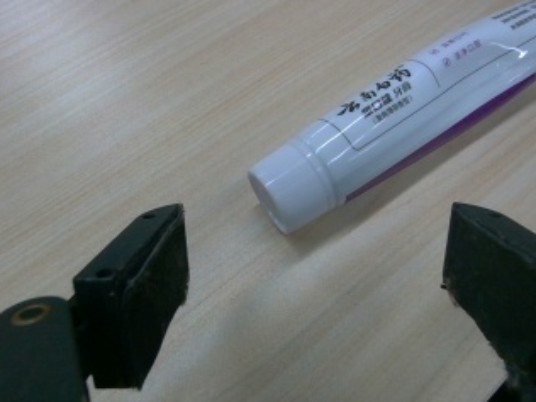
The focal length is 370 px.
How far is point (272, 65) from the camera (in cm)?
18.0
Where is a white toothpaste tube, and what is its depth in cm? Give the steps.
Pixel: (424, 102)
Edge pixels: (422, 50), (470, 124)
Apparent size = √((470 − 422)² + (124 − 50)²) = 88 px
Real size ≈ 3.4 cm
Depth = focal length × real size ÷ apparent size = 370 × 3.4 ÷ 88 = 14.3 cm
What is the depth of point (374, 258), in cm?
13.2
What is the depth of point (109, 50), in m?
0.192
